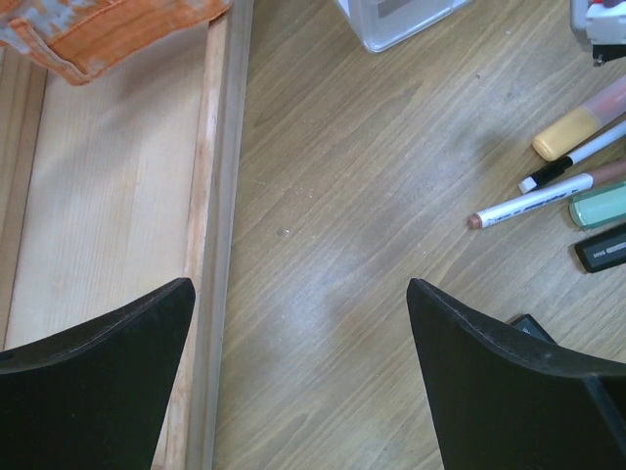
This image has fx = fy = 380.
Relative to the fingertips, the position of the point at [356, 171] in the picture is higher.
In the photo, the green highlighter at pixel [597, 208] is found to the right of the gripper.
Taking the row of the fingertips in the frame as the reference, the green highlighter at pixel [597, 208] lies above it.
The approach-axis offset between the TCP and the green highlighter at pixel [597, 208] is 0.12 meters.
